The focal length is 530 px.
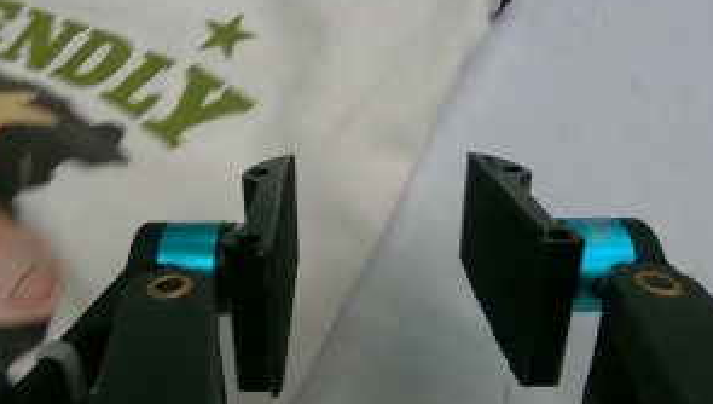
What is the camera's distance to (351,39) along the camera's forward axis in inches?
6.81

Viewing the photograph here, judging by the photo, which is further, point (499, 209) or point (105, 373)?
point (499, 209)

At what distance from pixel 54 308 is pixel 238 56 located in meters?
0.095

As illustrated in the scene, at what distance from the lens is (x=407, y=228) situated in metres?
0.136

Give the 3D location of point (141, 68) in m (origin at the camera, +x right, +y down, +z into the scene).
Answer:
(-0.071, -0.044, 0.170)

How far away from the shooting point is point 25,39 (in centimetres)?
17.7

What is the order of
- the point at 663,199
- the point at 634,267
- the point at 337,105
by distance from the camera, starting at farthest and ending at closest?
the point at 337,105
the point at 663,199
the point at 634,267

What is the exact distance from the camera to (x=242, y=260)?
0.073 meters

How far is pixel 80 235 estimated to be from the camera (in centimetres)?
13.7

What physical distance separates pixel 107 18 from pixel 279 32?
65mm

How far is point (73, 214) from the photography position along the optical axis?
5.51 inches

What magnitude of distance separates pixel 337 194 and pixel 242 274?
0.070m

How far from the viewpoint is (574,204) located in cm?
13.7

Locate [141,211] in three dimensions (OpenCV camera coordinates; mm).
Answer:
(-59, 3, 141)

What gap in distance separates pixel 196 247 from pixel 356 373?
5.5 cm

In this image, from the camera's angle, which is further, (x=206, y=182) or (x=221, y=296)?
(x=206, y=182)

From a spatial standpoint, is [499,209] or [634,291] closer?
[634,291]

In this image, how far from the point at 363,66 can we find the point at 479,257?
0.089 meters

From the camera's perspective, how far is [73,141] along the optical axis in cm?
15.2

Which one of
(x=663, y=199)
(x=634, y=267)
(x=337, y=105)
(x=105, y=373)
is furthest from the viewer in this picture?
(x=337, y=105)

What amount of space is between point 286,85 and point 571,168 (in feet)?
0.283

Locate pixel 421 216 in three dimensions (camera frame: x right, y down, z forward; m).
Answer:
(0.017, 0.004, 0.137)

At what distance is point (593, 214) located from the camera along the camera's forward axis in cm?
13.6
